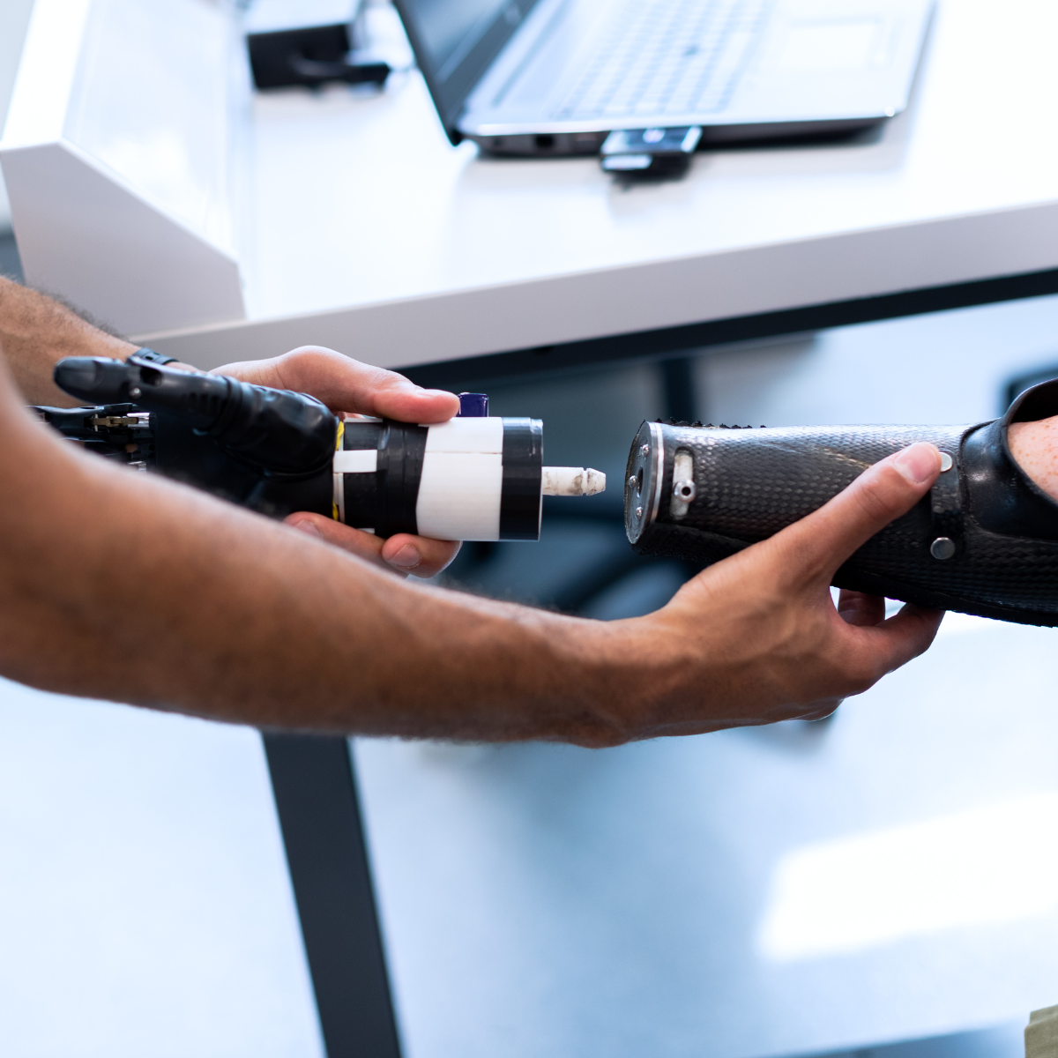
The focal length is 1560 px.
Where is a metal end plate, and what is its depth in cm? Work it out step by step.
Pixel: (644, 480)
Edges: (634, 543), (651, 422)
Apparent size = √((651 − 634)² + (543 − 422)²) = 122 px
True size ≈ 5.3 cm
Distance from the camera = focal length × true size ÷ apparent size = 1560 × 5.3 ÷ 122 = 67.8 cm
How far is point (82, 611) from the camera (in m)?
0.546
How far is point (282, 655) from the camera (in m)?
0.574
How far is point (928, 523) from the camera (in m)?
0.667
